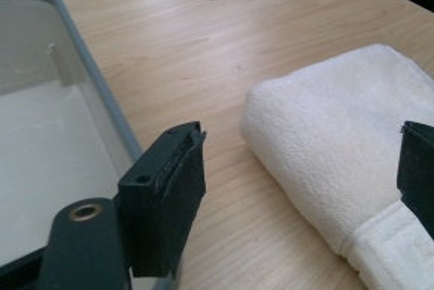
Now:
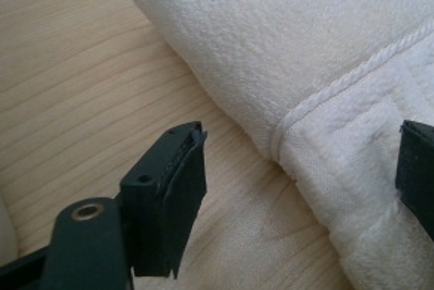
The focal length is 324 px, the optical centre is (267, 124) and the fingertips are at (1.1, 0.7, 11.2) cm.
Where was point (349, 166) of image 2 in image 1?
[396, 265]
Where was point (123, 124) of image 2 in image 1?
[232, 221]
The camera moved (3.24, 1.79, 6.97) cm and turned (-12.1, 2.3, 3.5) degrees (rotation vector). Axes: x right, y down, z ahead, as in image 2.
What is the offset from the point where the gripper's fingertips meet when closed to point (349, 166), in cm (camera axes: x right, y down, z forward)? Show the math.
In image 1: (396, 265)
Lens distortion: small
Without the rotation = (396, 265) rotated by (12.1, -2.3, -3.5) degrees = (379, 181)
Disparity in x = 379 − 349 = 30 px
Pixels from centre = 379 − 267 = 112 px
Depth = (focal length × move right − pixels from centre × move ahead) / disparity = (324 × 3.24 − 112 × 6.97) / 30 = (1049.76 − 780.64) / 30 = 269.12 / 30 = 9.0 cm
Right of the camera = (x − centre x) × depth / focal length = (349 − 267) × 9.0 / 324 = 2.3 cm
Down from the camera = (y − centre y) × depth / focal length = (166 − 124) × 9.0 / 324 = 1.2 cm
From the fingertips = (right, down, depth) − fingertips = (2.3, 1.2, 9.0) − (1.1, 0.7, 11.2) = (1.2, 0.5, -2.2) cm
Between the fingers? yes
